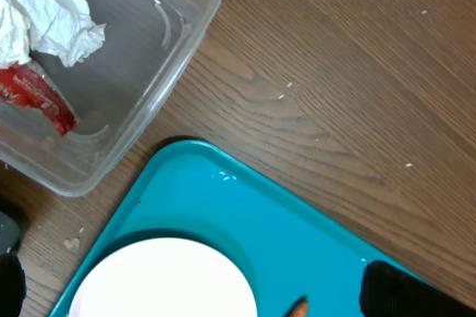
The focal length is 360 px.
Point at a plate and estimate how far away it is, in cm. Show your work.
Pixel: (165, 294)
Opposite edges: (77, 290), (251, 290)
Size in pixels = 251 − 77 = 174 px
Real size ≈ 17.1 cm
Depth = focal length × real size / size in pixels = 360 × 17.1 / 174 = 35.4 cm
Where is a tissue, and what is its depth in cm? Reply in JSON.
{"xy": [24, 4], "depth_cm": 27.9}
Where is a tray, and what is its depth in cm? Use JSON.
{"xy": [200, 198], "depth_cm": 35.9}
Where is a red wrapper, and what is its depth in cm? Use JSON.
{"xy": [16, 83], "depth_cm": 29.3}
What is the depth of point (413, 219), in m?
0.392
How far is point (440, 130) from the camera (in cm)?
38.3
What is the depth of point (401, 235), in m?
0.393
